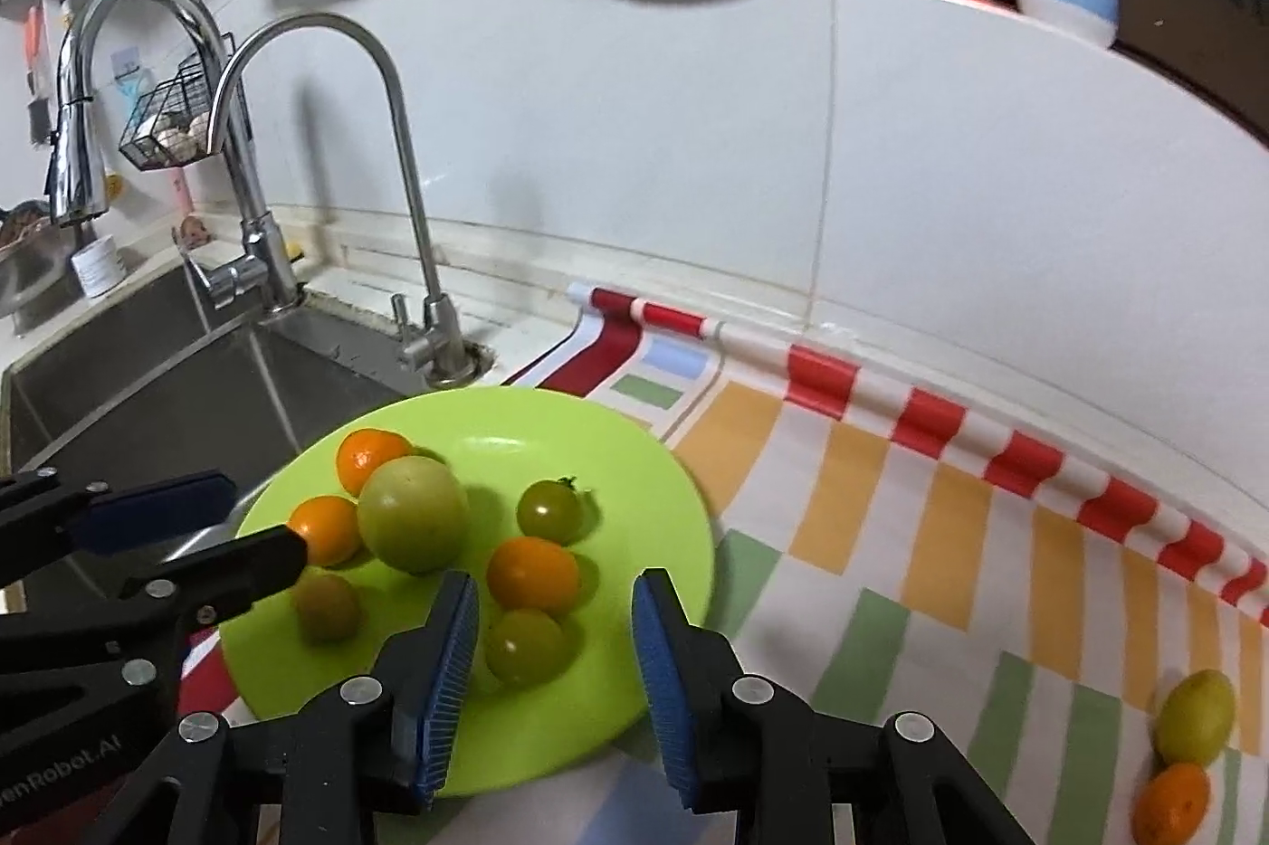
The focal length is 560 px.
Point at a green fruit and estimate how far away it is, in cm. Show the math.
Location: (413, 500)
Edges: (399, 458), (427, 572)
Span in the image = √((427 − 399)² + (572 − 458)²) = 117 px
True span ≈ 4.9 cm
Distance = focal length × true span / span in the image = 560 × 4.9 / 117 = 23.5 cm
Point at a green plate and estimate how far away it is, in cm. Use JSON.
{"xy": [503, 439], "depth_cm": 29.4}
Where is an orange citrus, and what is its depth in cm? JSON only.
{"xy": [322, 521], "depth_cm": 22.6}
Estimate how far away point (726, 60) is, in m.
0.237
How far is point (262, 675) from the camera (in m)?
0.183
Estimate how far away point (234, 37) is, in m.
0.469
